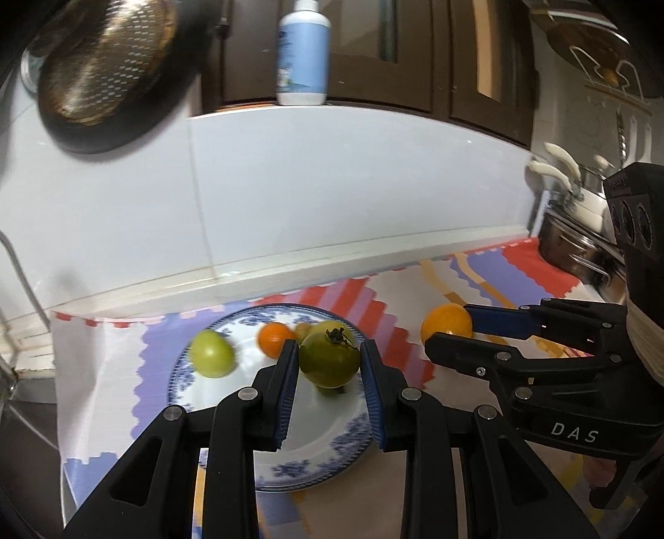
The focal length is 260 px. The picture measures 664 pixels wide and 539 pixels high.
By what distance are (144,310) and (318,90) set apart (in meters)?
0.35

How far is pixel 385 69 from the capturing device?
281 millimetres

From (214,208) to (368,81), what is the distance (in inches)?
11.22

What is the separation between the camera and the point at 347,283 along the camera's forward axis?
0.36 metres

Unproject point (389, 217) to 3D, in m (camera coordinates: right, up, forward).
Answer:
(0.088, 0.093, 0.356)

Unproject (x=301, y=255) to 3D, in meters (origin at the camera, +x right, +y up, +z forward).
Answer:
(-0.036, 0.035, 0.339)

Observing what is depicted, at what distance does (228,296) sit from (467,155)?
16.74 inches

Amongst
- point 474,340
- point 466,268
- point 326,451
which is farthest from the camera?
point 466,268

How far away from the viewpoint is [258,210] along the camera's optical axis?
11.22 inches

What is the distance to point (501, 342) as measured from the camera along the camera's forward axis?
0.894 feet

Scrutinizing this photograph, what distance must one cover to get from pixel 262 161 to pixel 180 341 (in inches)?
9.13

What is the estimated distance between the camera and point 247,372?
24.2 centimetres

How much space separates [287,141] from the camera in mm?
249

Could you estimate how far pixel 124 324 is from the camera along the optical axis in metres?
0.26

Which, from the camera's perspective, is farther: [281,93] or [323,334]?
[281,93]

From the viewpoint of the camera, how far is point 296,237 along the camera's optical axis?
0.32 metres

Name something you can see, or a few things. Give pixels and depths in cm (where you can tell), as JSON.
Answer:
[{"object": "white tiled wall", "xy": [332, 187], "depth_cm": 30.1}, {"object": "strainer", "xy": [104, 62]}, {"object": "blue-patterned plate", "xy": [316, 460], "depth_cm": 16.5}, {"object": "blue bottle", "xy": [303, 50]}, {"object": "green tomato", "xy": [329, 359], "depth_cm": 11.0}, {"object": "green fruit", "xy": [211, 353], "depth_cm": 21.5}]

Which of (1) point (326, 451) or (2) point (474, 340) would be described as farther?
(1) point (326, 451)
